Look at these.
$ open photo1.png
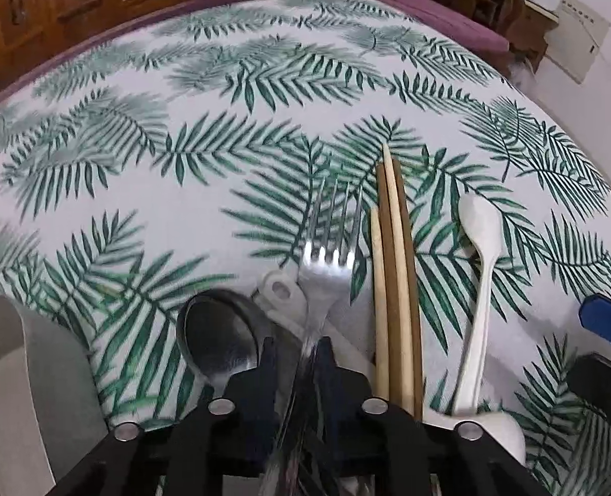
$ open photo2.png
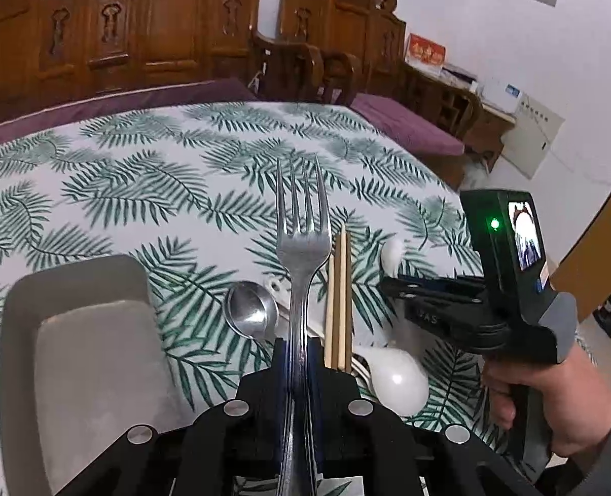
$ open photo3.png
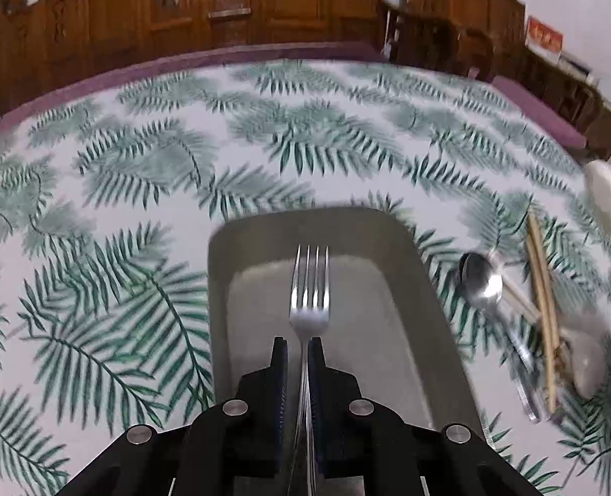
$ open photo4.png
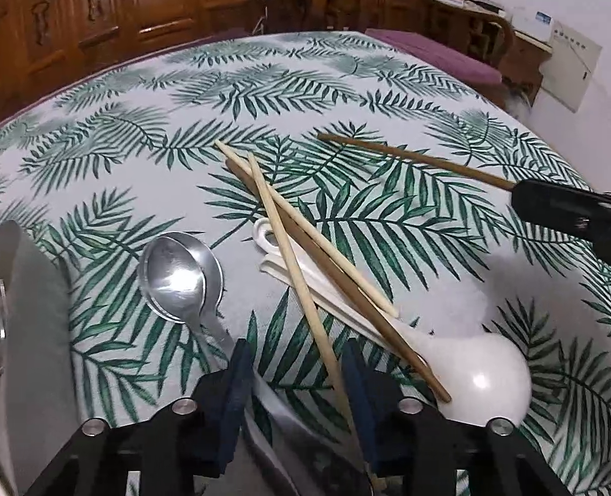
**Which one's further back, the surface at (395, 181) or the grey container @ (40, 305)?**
surface at (395, 181)

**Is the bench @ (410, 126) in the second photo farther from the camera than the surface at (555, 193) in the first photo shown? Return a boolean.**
true

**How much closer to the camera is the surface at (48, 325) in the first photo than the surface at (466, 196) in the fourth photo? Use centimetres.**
11.3

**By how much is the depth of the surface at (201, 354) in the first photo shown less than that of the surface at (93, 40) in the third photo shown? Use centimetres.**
67.7

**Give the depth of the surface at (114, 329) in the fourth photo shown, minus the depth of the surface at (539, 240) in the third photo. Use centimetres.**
-12.7

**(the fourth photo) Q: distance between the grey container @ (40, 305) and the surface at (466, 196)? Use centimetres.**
28.5

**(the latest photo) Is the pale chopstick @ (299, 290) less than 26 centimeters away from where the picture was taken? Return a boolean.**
true

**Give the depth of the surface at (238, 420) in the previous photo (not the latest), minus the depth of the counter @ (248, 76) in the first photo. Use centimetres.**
-19.1

